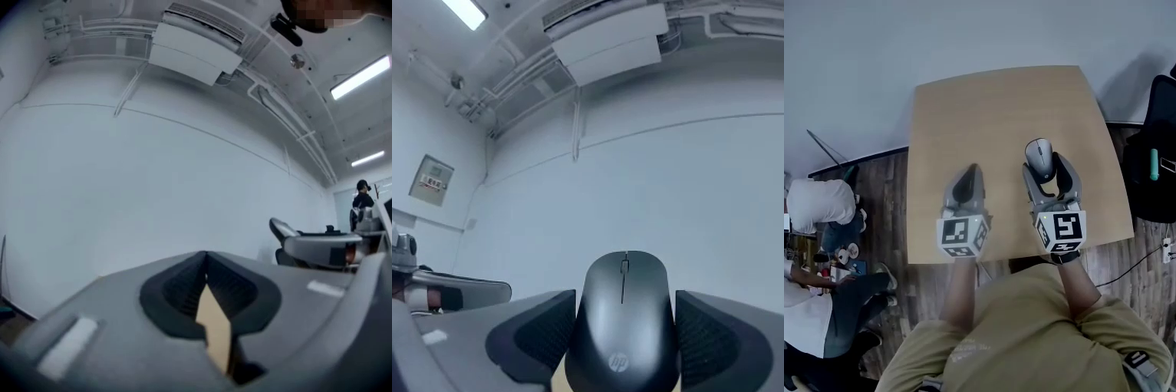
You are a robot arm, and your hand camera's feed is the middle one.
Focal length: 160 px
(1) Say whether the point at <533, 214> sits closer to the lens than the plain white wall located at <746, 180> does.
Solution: No
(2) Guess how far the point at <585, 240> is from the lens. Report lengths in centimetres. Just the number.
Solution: 107.2
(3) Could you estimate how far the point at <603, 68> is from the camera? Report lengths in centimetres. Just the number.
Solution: 139.8
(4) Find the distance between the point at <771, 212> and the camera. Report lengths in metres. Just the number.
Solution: 0.518
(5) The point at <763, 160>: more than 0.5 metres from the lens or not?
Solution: Yes
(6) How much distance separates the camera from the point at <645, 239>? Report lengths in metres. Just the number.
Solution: 0.855
